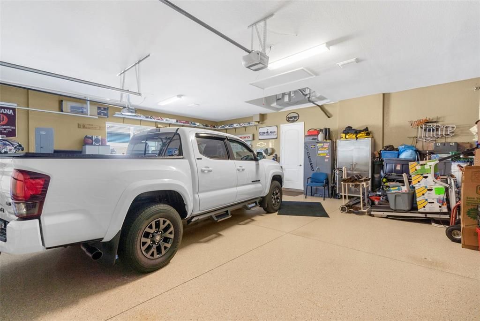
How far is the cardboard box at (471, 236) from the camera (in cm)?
276.2
